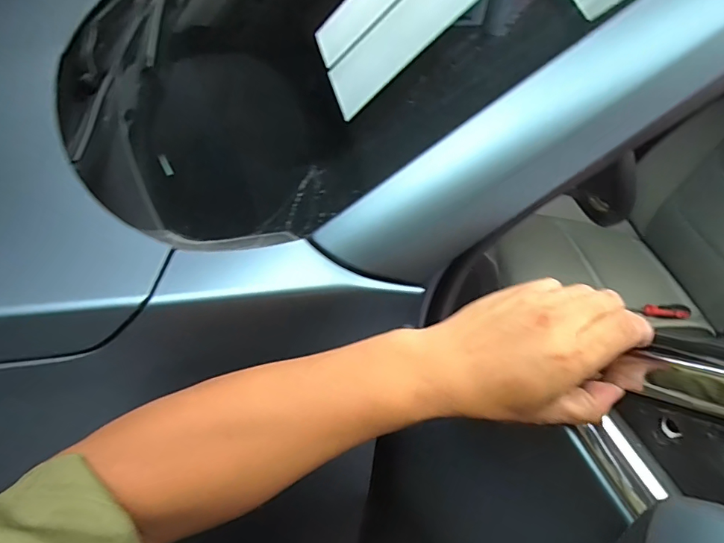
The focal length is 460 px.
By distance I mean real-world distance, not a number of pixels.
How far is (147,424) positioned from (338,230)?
0.20 metres

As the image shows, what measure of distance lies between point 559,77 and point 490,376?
0.776 feet

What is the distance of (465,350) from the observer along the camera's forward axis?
279 mm

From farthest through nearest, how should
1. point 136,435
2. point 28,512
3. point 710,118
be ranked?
point 710,118
point 136,435
point 28,512

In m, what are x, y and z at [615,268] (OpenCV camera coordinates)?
(0.630, -0.008, 1.138)

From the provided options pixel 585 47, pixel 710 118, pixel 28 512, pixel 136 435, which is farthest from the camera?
pixel 710 118

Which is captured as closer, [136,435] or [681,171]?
[136,435]

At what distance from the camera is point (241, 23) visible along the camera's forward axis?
1324 millimetres

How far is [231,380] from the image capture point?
0.956ft

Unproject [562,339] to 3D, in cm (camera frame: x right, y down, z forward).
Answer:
(11.2, 3.8, 25.5)

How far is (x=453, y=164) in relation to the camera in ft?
1.20

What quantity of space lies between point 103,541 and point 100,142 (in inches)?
21.69

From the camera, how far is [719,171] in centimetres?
107.4

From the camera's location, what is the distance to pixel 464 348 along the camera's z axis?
28.0cm

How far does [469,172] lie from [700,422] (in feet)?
0.73

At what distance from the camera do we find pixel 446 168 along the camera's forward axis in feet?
1.21

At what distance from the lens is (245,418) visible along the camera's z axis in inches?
10.30

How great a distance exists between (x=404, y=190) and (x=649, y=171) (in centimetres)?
109.7

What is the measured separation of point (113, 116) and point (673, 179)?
4.100ft

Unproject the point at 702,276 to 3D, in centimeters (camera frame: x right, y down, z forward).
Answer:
(81.2, 1.2, 109.2)

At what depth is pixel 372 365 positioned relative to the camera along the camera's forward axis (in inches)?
11.17

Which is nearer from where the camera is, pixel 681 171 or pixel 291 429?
pixel 291 429

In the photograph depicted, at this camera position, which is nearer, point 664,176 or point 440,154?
point 440,154
